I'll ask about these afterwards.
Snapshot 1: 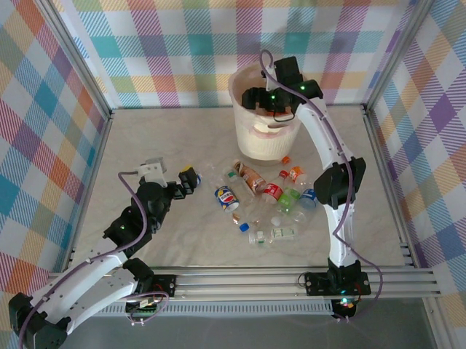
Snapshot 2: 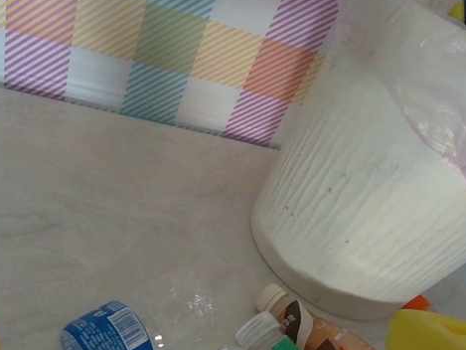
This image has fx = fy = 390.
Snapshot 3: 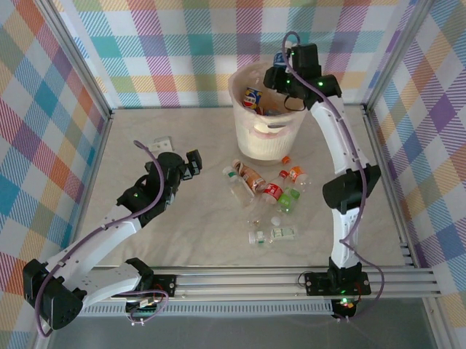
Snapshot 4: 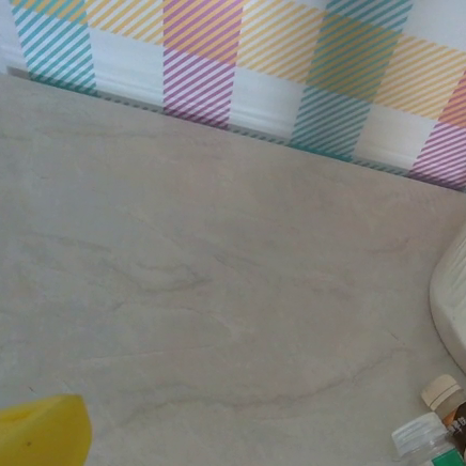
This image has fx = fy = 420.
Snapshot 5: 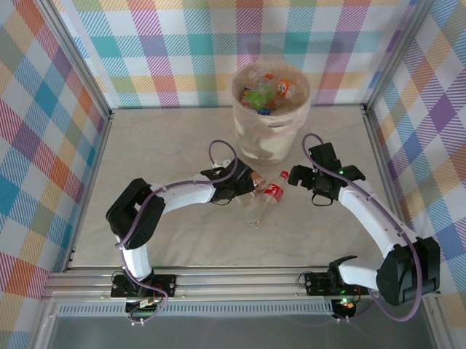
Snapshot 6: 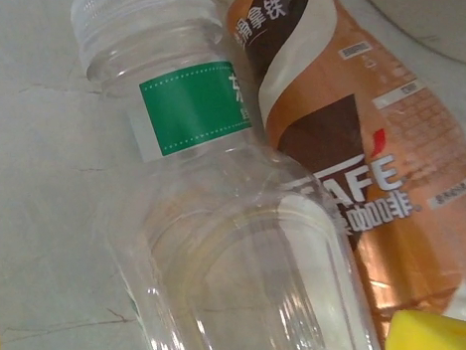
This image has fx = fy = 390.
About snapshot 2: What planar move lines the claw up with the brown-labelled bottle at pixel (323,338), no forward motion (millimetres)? right 122 and down 207
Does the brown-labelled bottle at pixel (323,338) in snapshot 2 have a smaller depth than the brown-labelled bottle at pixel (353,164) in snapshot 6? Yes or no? no
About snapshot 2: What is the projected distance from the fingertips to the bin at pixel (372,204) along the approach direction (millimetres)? 229
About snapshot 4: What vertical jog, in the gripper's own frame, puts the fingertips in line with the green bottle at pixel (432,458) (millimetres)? down 191
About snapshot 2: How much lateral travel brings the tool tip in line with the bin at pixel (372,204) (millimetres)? right 161
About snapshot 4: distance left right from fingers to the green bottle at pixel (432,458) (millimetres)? right 99
